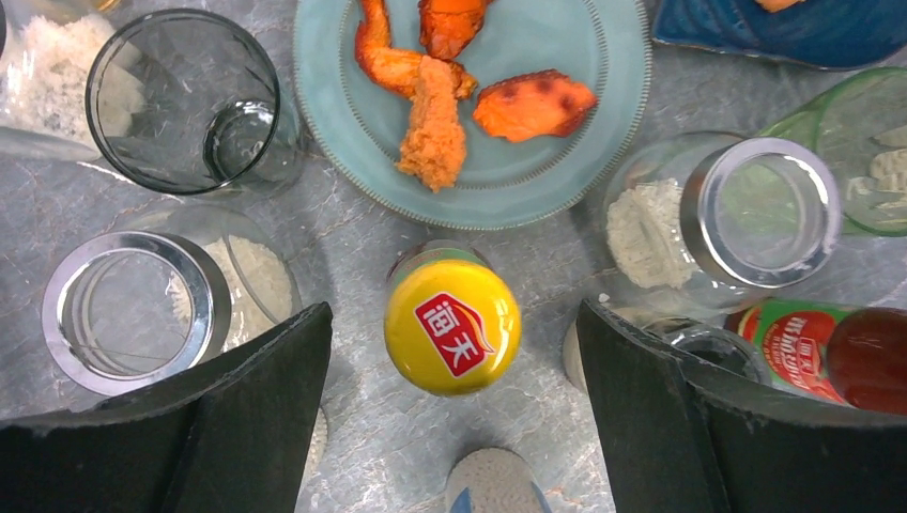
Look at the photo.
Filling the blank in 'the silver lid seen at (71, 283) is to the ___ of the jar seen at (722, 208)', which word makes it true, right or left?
left

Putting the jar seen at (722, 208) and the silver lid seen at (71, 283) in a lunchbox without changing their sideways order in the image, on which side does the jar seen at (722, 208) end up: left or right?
right

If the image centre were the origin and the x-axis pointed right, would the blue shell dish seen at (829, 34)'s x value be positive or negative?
positive

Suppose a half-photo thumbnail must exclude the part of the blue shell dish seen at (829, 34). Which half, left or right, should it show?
left

